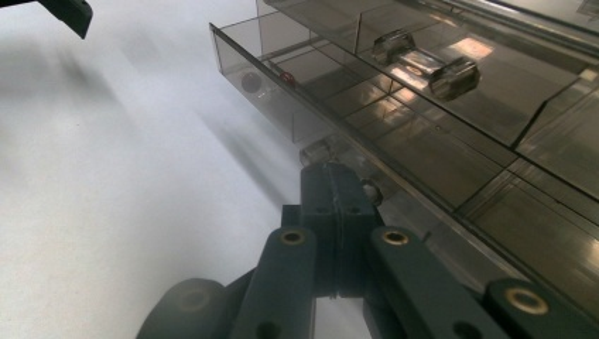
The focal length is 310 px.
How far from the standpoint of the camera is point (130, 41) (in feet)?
0.96

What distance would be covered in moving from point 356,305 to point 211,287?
0.279 feet

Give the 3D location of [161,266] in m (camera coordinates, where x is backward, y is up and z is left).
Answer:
(-0.144, -0.045, 0.064)

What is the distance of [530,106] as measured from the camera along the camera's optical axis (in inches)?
3.30

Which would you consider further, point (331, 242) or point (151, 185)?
point (151, 185)

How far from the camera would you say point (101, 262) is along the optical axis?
0.15m

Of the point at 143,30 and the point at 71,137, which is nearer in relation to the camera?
the point at 71,137

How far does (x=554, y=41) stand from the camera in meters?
0.07

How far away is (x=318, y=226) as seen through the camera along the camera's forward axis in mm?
78

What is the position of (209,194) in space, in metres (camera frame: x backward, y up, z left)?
(-0.171, -0.013, 0.049)

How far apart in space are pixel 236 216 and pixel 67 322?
8.3cm

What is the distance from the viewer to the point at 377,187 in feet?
0.31

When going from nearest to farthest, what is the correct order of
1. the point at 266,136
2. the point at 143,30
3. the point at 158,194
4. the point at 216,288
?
the point at 216,288
the point at 158,194
the point at 266,136
the point at 143,30

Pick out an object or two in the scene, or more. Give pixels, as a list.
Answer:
- dark ball [250, 81]

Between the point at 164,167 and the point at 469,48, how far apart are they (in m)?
0.17

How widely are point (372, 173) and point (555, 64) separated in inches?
2.07

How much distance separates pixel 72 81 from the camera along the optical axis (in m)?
0.25

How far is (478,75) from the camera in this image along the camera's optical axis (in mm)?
91
